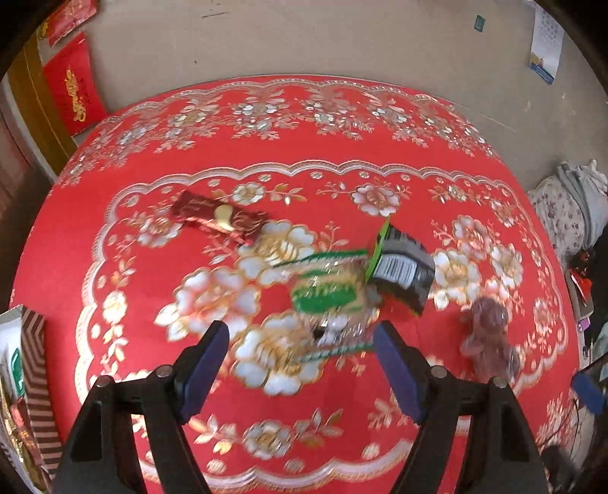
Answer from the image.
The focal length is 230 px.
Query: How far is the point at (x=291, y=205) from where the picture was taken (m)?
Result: 0.197
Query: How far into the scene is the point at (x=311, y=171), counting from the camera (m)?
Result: 0.218
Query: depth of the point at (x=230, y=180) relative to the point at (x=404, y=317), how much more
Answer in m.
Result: 0.050
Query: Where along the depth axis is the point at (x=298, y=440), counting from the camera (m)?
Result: 0.116
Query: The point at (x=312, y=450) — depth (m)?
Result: 0.113
